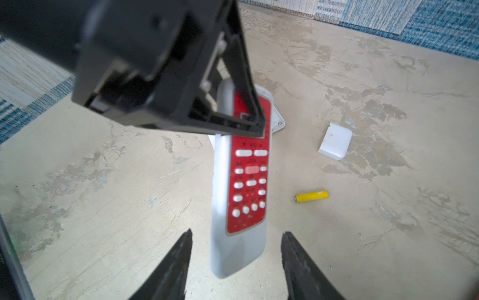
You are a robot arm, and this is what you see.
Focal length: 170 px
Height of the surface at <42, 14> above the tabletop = 234 millimetres.
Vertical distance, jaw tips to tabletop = 146 millimetres.
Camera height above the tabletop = 252 millimetres.
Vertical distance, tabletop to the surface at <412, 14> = 28 millimetres.
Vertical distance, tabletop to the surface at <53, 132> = 0 millimetres.
